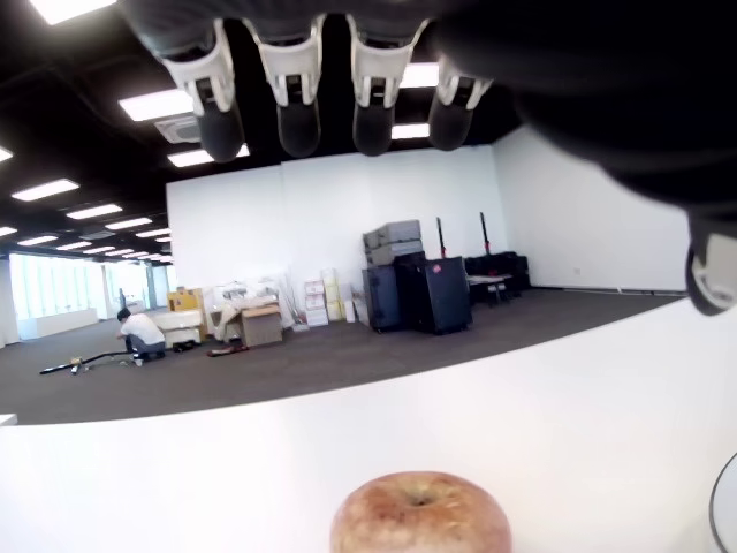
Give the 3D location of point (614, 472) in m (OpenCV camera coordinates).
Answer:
(0.176, 0.138, 0.282)

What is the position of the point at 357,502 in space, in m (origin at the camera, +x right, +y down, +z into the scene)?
(-0.003, 0.094, 0.185)

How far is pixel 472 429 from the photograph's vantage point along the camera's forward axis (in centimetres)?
44.5

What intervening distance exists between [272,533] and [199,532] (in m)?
0.06

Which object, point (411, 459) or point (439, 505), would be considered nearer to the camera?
point (439, 505)

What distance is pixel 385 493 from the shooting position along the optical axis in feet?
0.62

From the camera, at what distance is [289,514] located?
0.32 m

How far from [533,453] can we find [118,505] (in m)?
0.36

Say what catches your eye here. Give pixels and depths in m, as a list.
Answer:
- apple (422, 515): 0.171 m

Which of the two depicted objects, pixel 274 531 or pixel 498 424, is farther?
pixel 498 424

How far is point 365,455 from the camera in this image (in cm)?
42.2

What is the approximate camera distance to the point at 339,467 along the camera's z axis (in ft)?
1.32

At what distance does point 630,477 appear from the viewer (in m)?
0.27

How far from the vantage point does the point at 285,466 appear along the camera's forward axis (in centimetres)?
42.1

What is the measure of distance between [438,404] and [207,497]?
0.948ft

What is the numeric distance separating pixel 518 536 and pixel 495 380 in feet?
1.22

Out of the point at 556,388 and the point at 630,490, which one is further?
the point at 556,388

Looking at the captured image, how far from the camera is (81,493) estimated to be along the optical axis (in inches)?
14.04
